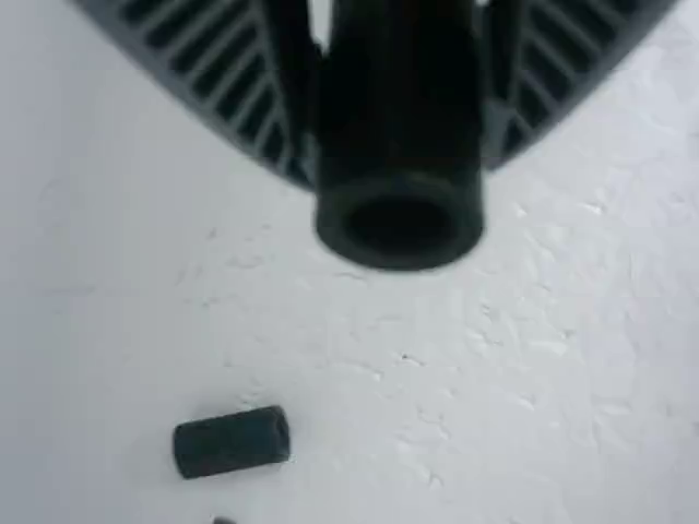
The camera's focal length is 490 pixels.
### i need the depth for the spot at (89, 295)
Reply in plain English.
Estimated at 13.2 inches.

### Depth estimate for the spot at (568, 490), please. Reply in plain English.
Roughly 11.3 inches from the viewpoint.

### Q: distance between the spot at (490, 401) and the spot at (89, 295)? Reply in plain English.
Best guess: 10.6 inches.

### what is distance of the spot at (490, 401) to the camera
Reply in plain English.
The depth is 11.7 inches.

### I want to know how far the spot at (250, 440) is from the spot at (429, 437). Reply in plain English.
4.3 inches

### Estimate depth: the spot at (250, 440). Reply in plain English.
I'd estimate 11.9 inches.

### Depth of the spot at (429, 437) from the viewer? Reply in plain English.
I'd estimate 11.8 inches.

